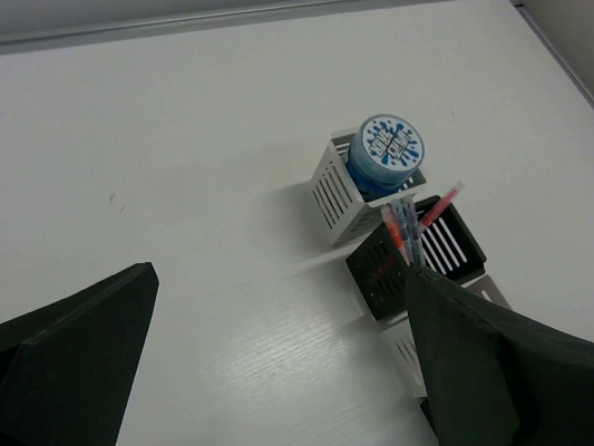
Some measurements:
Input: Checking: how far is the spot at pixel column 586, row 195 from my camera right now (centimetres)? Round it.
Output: approx. 62 cm
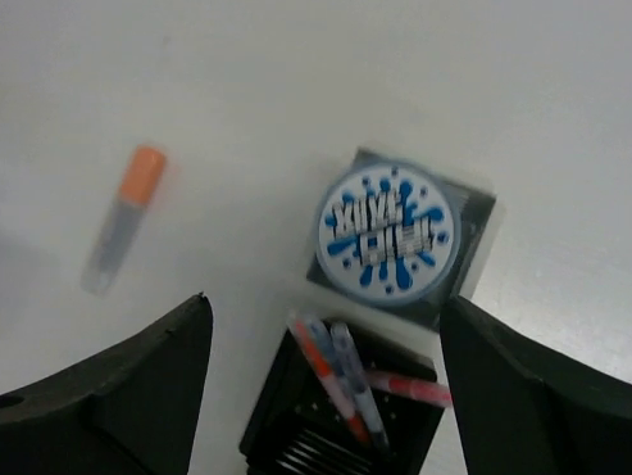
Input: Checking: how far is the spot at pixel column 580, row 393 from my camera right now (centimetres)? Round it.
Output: approx. 7 cm
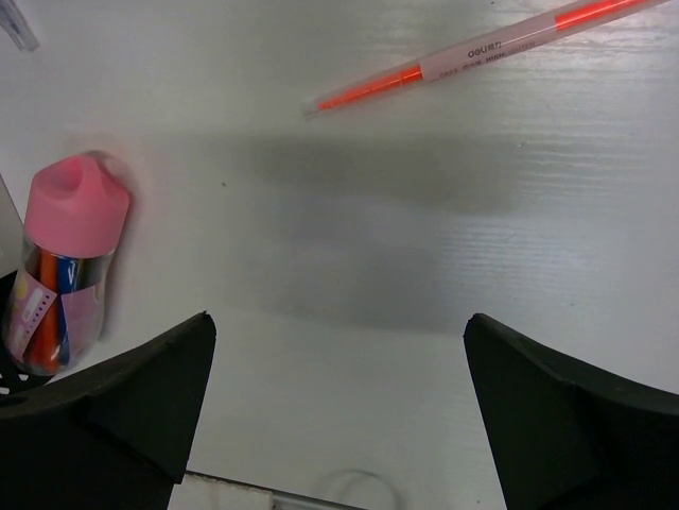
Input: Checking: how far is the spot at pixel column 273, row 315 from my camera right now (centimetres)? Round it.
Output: approx. 24 cm
